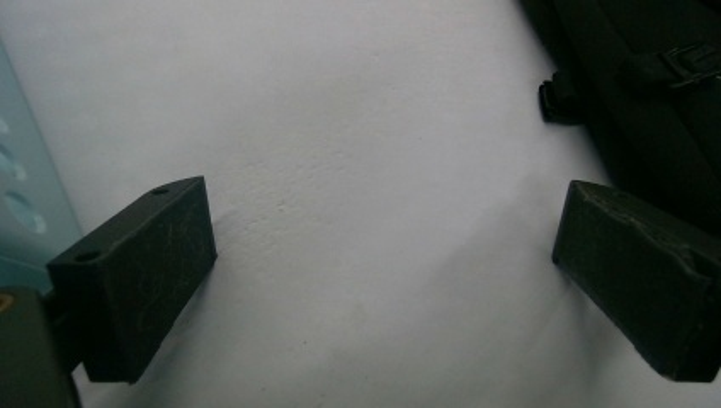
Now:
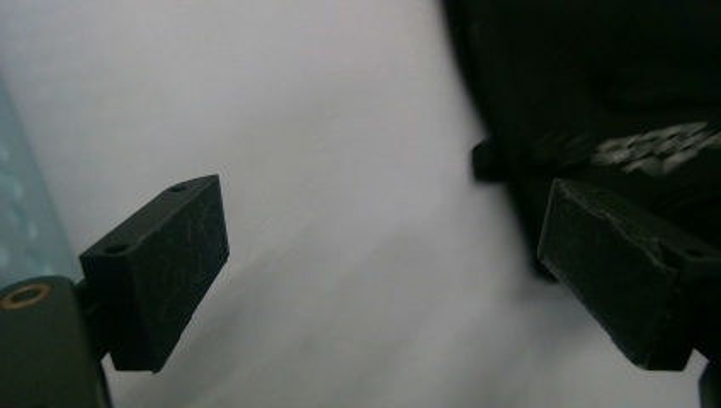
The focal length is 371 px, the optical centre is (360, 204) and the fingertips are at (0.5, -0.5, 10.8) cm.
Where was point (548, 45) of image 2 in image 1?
out of view
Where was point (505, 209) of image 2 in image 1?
[588, 152]
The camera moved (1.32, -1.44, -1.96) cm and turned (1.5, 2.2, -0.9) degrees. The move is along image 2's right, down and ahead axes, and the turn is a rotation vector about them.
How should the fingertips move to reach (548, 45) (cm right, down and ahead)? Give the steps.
Match in image 1: out of view, so can't triangulate
Estimated depth ≈ 17.3 cm
Right of the camera ≈ 8.9 cm
Down from the camera ≈ -7.5 cm
From the fingertips = (right, down, depth) - fingertips = (8.9, -7.5, 17.3) - (0.5, -0.5, 10.8) = (8.4, -7.0, 6.5) cm
If I closed now, would that point be between the fingertips? no
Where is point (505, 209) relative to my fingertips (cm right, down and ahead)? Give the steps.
Match in image 1: (588, 152)
Lens distortion: small
Corrected for the turn = (588, 152) rotated by (-1.5, -2.2, 0.9) degrees = (569, 166)
Shift in x = 569 - 505 = 64 px
Pixels from centre = 569 - 360 = 209 px
Depth = (focal length × move right - pixels from centre × move ahead) / shift = (371 × 1.32 - 209 × (-1.96)) / 64 = (489.72 - (-409.64)) / 64 = 899.36 / 64 = 14.1 cm
Right of the camera = (x - centre x) × depth / focal length = (505 - 360) × 14.1 / 371 = 5.5 cm
Down from the camera = (y - centre y) × depth / focal length = (209 - 204) × 14.1 / 371 = 0.2 cm
From the fingertips = (right, down, depth) - fingertips = (5.5, 0.2, 14.1) - (0.5, -0.5, 10.8) = (5.0, 0.7, 3.3) cm
If I closed now, would that point be between the fingertips? no
